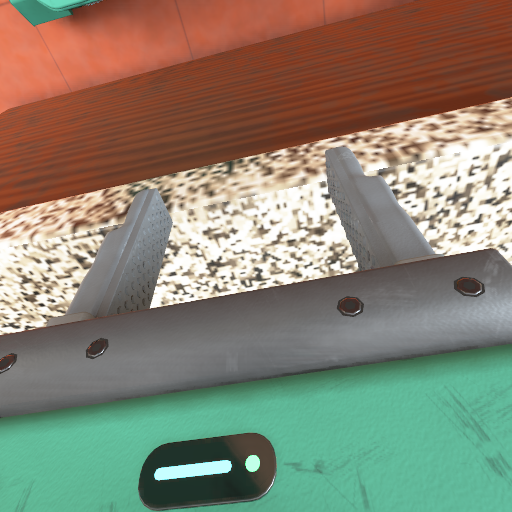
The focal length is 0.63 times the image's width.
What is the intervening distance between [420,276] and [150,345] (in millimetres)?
53

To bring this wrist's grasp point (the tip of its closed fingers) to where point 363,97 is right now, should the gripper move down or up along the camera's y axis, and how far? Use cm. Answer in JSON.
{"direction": "up", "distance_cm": 16.8}

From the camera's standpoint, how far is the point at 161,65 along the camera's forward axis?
0.946m

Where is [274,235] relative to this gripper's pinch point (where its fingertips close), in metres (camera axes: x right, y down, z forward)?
(0.017, 0.019, 0.044)

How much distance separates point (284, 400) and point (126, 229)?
0.096 metres

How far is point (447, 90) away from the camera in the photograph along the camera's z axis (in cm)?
37.1

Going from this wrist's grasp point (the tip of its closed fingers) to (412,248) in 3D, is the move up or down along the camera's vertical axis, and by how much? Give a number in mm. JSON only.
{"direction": "down", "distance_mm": 29}

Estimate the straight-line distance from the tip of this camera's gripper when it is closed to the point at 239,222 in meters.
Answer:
0.039

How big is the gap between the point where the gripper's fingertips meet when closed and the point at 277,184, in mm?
32

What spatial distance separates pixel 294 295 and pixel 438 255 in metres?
0.040

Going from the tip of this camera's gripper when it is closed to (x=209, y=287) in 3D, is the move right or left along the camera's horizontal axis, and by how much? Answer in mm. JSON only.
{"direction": "left", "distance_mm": 26}

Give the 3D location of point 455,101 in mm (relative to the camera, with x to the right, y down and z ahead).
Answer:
(210, -163, 345)

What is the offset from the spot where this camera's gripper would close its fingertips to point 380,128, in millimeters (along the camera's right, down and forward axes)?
(81, -47, 49)

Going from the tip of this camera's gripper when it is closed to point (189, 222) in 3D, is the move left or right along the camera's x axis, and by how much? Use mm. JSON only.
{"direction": "left", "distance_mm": 32}

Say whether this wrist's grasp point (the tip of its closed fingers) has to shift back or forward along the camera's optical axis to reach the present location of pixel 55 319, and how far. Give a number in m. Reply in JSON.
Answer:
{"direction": "back", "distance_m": 0.060}

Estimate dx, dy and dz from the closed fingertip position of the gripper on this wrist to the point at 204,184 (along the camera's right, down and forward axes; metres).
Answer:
(-0.025, -0.012, 0.044)

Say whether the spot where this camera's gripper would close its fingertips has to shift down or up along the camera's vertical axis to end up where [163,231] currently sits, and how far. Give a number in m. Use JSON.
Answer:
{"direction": "down", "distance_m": 0.020}

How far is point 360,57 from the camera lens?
55.5 cm

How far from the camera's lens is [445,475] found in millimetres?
38

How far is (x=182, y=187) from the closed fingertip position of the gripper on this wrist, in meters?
0.062
